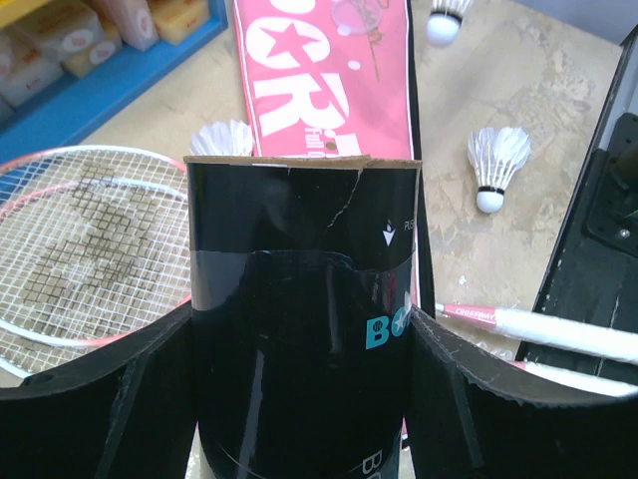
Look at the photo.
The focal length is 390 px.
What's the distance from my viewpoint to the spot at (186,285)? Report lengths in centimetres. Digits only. 34.8
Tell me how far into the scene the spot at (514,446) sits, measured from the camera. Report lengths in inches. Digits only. 2.4
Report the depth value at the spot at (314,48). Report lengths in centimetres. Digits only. 47.2
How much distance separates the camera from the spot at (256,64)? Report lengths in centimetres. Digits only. 45.2
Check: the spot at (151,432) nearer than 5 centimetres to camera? No
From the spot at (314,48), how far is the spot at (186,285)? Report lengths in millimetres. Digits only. 322
